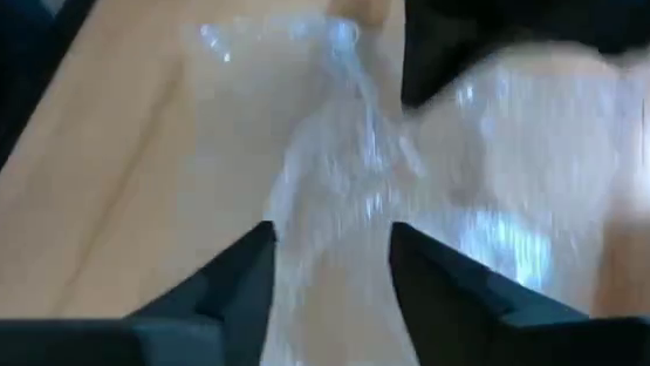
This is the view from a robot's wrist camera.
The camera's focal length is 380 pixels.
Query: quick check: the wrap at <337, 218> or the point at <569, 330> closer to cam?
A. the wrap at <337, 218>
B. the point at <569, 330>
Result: B
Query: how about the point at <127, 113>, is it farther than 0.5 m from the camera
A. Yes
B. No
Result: B
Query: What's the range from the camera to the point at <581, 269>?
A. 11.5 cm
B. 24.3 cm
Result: B
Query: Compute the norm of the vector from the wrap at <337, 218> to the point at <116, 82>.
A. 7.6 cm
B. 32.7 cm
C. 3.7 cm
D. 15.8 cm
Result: D
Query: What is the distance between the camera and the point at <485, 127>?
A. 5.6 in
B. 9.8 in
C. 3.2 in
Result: B
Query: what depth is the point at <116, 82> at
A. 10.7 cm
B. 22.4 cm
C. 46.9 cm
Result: B
